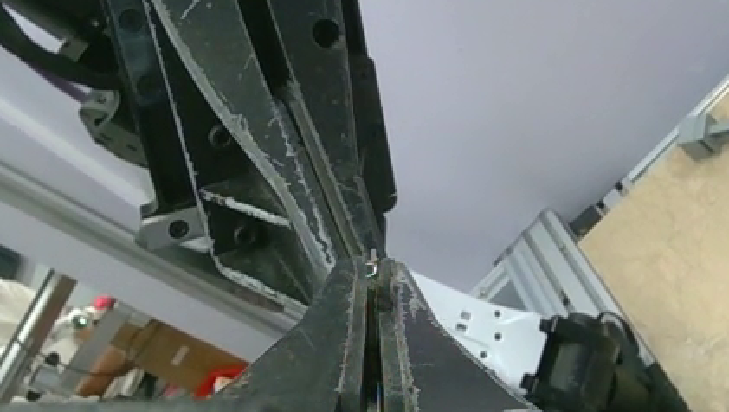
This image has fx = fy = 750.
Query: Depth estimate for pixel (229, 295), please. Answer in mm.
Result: 903 millimetres
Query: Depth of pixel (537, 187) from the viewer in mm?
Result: 904 millimetres
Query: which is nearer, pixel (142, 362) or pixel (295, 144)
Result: pixel (295, 144)
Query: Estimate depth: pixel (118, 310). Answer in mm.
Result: 1185 millimetres
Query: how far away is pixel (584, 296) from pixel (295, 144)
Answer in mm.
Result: 674 millimetres
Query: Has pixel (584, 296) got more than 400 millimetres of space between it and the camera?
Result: yes
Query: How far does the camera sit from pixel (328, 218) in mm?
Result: 171 millimetres
